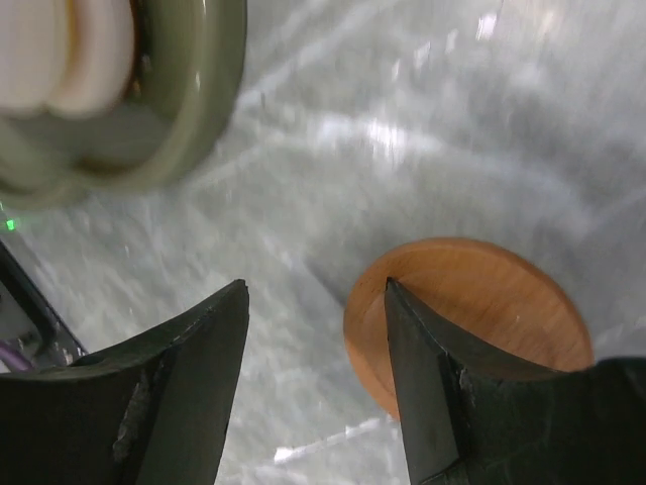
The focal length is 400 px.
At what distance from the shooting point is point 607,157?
112 mm

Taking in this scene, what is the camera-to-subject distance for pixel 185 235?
0.202 metres

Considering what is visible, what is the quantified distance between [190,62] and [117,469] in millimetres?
136

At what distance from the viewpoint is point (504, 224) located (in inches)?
5.17

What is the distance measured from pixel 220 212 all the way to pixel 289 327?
64mm

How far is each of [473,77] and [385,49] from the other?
3.0cm

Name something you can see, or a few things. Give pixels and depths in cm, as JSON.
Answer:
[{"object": "worktop", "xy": [424, 131], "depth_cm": 13.3}, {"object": "brown-orange saucer", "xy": [485, 308], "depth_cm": 13.5}]

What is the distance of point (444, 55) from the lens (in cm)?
12.2

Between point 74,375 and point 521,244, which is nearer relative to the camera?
point 74,375

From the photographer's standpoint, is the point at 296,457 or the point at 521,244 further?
the point at 296,457

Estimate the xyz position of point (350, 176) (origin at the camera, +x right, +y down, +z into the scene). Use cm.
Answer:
(0.7, -2.4, 15.0)

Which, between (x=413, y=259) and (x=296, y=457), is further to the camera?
(x=296, y=457)

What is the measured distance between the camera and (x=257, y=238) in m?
0.181

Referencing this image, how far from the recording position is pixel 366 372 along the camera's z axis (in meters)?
0.170

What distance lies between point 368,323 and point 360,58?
0.099 m

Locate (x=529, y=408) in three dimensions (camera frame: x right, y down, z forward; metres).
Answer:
(0.023, 0.020, 0.046)

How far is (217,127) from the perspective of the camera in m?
0.165

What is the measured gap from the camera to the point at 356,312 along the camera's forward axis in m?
0.161
